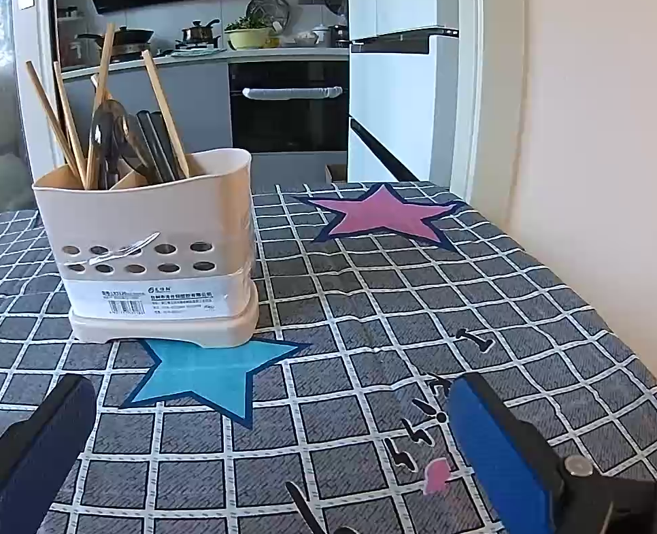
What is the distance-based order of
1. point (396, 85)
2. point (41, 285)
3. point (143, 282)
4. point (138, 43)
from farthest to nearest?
point (138, 43), point (396, 85), point (41, 285), point (143, 282)

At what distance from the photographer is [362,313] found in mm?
338

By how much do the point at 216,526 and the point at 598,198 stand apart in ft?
1.578

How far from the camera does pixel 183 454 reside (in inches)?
8.25

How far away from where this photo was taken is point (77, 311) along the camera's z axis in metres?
0.280

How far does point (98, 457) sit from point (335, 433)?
0.460ft

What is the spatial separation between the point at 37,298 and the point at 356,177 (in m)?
1.180

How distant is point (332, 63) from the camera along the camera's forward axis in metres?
1.800

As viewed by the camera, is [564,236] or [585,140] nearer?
[585,140]

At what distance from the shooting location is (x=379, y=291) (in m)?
0.370

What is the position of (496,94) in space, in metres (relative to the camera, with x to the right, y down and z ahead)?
(0.231, -0.225, 0.495)

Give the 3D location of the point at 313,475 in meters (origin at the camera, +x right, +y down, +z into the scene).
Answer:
(-0.005, 0.112, 0.205)

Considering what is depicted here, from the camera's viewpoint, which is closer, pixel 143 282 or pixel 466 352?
pixel 143 282

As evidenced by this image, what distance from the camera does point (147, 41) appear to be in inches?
73.31

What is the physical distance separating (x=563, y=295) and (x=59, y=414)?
15.83 inches

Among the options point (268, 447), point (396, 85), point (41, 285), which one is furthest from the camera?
point (396, 85)

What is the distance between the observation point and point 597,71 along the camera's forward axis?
0.363 m

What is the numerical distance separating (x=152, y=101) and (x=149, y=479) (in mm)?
1933

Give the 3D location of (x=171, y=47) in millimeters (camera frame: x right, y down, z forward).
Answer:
(-849, -1241, 1995)

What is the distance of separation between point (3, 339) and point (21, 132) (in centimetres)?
44.7

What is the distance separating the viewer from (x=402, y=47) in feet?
2.499

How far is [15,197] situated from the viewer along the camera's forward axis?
1.981 feet

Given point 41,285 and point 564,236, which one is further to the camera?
point 564,236
